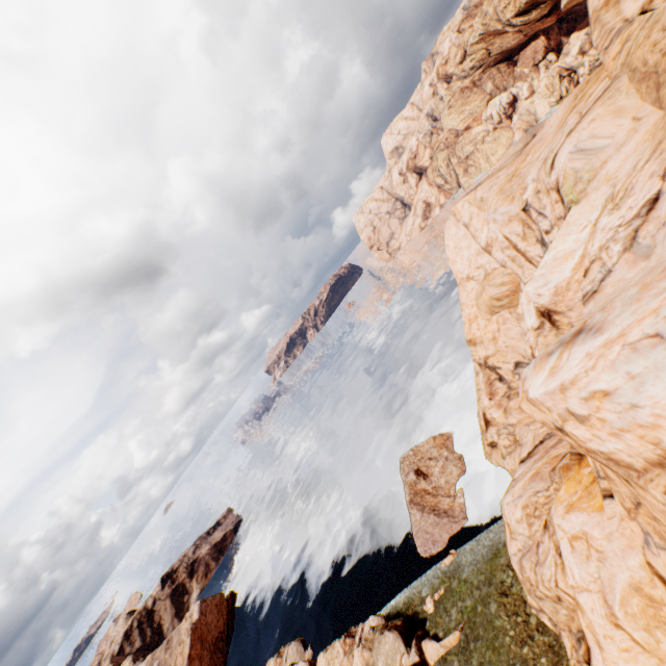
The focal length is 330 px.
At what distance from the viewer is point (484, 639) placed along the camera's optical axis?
21.8 m

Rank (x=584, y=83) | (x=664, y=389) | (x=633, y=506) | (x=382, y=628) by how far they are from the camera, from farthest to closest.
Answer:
(x=382, y=628) → (x=584, y=83) → (x=633, y=506) → (x=664, y=389)

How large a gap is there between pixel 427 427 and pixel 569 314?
122 feet

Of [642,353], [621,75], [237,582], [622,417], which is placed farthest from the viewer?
[237,582]

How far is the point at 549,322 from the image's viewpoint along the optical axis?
13.8 m

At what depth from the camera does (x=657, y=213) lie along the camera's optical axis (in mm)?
10344

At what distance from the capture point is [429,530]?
1342 inches

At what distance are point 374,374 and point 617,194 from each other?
68.3m

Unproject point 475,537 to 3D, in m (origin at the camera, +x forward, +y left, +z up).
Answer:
(30.25, -12.90, -18.58)

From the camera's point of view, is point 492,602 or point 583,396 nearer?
point 583,396

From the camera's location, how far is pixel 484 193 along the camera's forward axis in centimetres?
2470

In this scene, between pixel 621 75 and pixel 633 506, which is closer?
pixel 633 506

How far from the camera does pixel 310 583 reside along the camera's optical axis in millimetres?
46688

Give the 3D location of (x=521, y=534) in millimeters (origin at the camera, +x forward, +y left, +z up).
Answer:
(20922, -11867, -12651)

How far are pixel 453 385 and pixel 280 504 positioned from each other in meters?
50.8

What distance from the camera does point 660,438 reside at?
5980 mm

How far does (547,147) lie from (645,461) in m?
19.5

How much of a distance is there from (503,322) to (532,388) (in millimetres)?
24643

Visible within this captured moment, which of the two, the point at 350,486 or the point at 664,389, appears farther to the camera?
the point at 350,486

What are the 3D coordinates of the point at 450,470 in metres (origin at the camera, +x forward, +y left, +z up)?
(37.56, -13.21, -15.55)

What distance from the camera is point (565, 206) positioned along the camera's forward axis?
1590cm

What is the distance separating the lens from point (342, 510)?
51938 mm

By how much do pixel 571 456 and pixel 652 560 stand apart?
10.3 m
